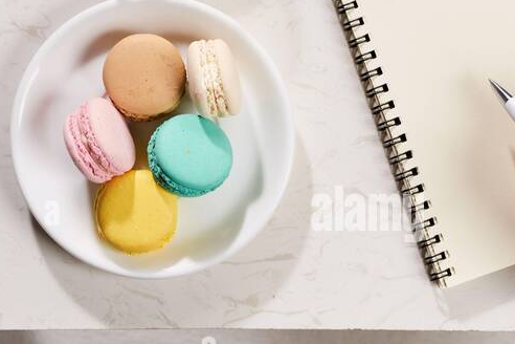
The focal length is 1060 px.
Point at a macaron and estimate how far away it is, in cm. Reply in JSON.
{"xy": [144, 77], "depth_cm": 51.8}
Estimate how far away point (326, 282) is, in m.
0.565
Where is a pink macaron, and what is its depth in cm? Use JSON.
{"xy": [99, 141], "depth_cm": 51.7}
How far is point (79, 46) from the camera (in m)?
0.534
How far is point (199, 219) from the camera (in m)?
0.547
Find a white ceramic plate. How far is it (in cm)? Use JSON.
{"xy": [83, 82], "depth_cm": 54.0}
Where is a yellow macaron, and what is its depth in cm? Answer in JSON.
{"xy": [135, 213], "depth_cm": 52.9}
